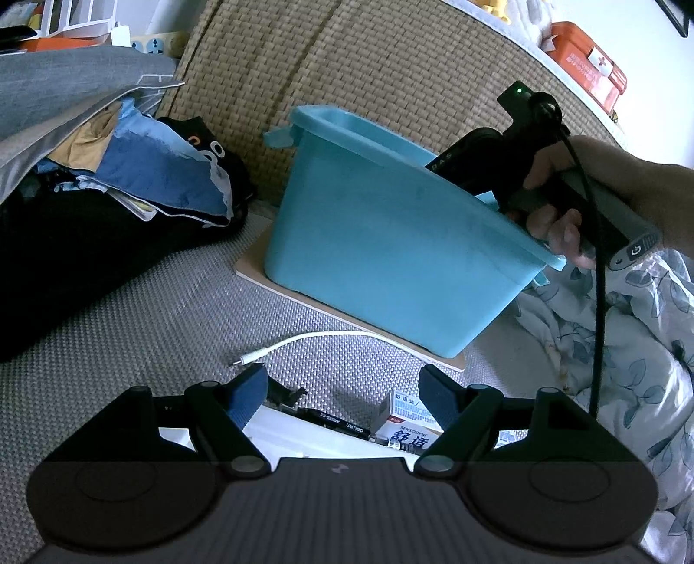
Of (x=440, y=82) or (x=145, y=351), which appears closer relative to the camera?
(x=145, y=351)

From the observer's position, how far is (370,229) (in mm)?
251

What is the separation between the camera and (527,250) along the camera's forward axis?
0.23 m

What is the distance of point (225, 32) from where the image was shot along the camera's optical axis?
34.9 cm

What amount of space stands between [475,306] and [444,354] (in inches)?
2.64

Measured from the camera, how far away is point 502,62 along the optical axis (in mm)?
371

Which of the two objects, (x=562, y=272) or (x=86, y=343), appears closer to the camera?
(x=86, y=343)

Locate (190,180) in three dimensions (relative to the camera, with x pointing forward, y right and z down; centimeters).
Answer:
(29.1, -15.5, -11.2)

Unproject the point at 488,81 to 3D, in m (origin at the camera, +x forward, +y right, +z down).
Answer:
(0.389, 0.224, -0.325)

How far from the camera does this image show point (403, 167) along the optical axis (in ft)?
0.68

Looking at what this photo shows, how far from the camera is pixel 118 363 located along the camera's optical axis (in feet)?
0.54

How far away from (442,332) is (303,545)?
28.4 cm

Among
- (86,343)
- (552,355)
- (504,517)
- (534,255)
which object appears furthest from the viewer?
(552,355)

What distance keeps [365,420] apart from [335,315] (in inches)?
4.38

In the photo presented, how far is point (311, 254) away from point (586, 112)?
0.56m

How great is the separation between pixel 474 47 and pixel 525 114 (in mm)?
307

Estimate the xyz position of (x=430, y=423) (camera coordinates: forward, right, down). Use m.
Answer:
(0.201, 0.059, 0.090)

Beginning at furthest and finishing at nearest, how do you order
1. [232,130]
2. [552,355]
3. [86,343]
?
1. [232,130]
2. [552,355]
3. [86,343]

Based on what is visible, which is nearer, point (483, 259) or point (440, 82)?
point (483, 259)

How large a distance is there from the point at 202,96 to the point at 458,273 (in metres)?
0.44

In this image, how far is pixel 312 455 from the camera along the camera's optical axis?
0.16 m

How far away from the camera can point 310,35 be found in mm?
361

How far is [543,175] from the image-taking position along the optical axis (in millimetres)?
188
